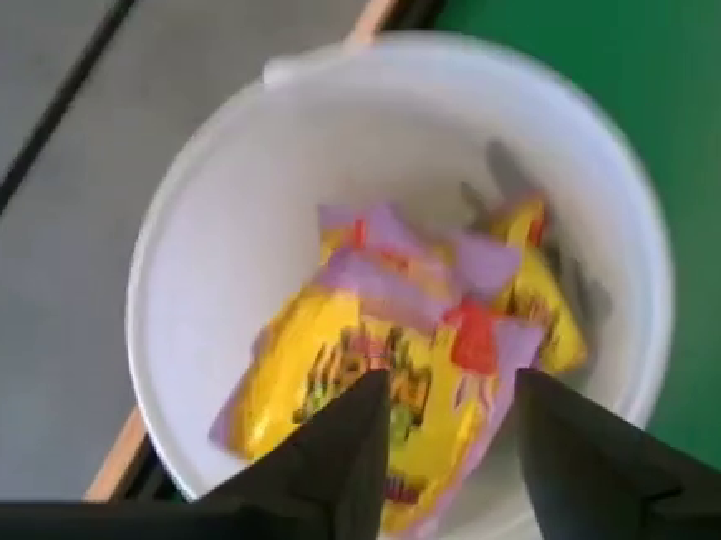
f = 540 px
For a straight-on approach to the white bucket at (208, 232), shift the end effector 7.2 cm to the left and 2.0 cm up.
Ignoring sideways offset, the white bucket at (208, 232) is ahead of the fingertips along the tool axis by 6.5 cm.
